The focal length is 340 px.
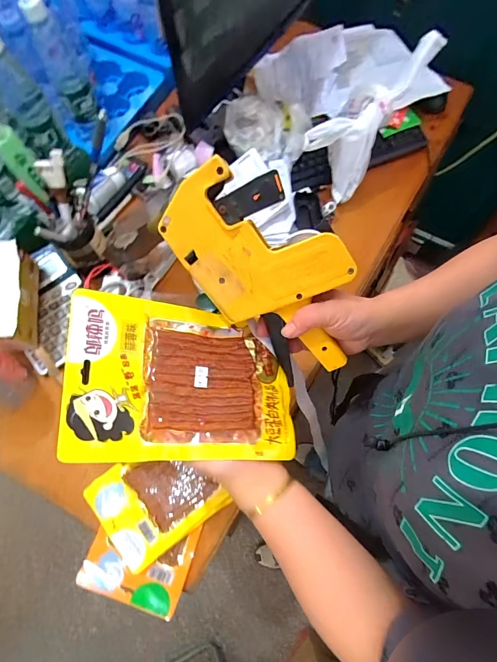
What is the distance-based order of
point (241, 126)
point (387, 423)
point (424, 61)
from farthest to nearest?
point (241, 126)
point (424, 61)
point (387, 423)

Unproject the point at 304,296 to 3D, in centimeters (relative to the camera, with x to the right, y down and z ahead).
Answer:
(5.4, -2.5, 33.7)

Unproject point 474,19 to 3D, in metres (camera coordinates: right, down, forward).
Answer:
(0.505, -0.657, 0.908)

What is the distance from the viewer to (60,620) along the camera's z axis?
1007mm

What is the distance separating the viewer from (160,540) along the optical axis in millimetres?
475

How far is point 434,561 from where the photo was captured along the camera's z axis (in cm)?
18.6

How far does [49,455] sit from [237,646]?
0.952m

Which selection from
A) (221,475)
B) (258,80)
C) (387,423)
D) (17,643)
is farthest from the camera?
(17,643)

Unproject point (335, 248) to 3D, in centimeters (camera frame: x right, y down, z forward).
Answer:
(7.9, -6.4, 32.3)

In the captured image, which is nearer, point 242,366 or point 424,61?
point 242,366

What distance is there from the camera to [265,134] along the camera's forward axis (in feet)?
2.491

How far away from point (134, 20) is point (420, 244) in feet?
3.720

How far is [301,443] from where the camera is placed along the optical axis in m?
1.187

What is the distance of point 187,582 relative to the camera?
462 millimetres

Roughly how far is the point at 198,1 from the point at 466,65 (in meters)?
0.727

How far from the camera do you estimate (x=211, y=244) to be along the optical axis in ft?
1.081

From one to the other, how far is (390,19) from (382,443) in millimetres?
1067

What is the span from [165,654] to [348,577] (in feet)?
3.709

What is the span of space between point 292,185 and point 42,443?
0.661 m

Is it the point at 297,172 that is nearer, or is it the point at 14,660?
the point at 297,172

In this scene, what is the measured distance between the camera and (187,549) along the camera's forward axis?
1.579 feet

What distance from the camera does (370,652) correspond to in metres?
0.224

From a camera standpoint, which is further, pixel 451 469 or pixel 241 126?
pixel 241 126
